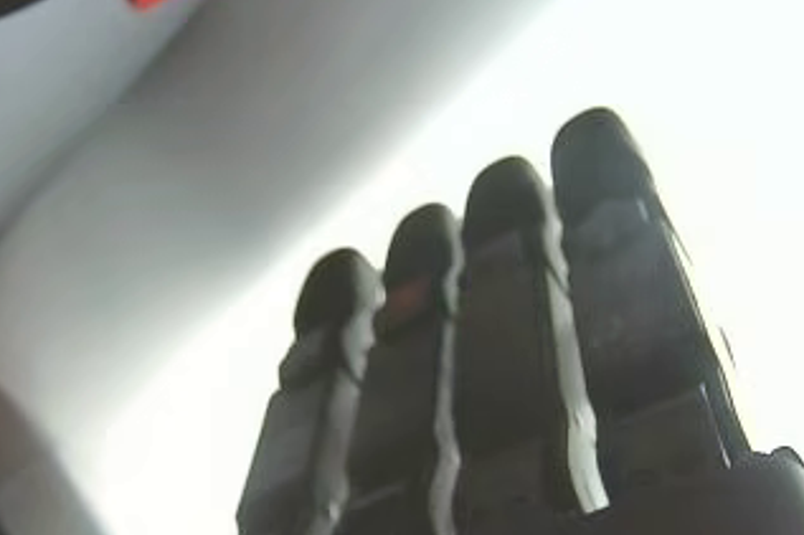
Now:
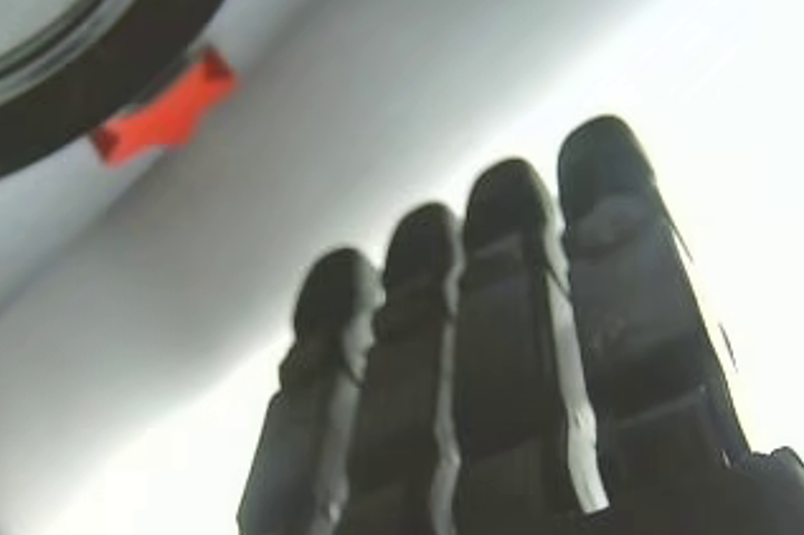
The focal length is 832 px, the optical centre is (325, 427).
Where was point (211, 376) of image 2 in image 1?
[257, 260]
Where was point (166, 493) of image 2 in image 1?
[213, 386]
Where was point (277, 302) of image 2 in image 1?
[325, 175]
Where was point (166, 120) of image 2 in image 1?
out of view
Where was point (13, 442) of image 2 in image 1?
[57, 335]
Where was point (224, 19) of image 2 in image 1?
out of view
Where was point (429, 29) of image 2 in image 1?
out of view
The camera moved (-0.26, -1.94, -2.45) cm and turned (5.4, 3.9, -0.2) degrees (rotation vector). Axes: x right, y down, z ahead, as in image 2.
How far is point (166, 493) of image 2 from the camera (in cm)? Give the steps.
Match in image 1: (213, 386)
Lens distortion: small
Corrected for the turn = (213, 386) rotated by (-5.4, -3.9, 0.2) degrees = (155, 464)
Shift in y = 464 - 493 = -29 px
Pixels from centre = 464 - 427 = 37 px
Depth = (focal length * move down - pixels from centre * move ahead) / shift = (832 * (-1.94) - 37 * (-2.45)) / (-29) = (-1614.08 - (-90.65)) / (-29) = -1523.43 / (-29) = 52.5 cm
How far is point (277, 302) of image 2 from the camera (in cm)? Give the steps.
Match in image 1: (325, 175)
Lens distortion: small
Corrected for the turn = (325, 175) rotated by (-5.4, -3.9, 0.2) degrees = (270, 258)
Shift in y = 258 - 302 = -44 px
Pixels from centre = 258 - 427 = -169 px
Depth = (focal length * move down - pixels from centre * move ahead) / shift = (832 * (-1.94) - (-169) * (-2.45)) / (-44) = (-1614.08 - 414.05) / (-44) = -2028.13 / (-44) = 46.1 cm
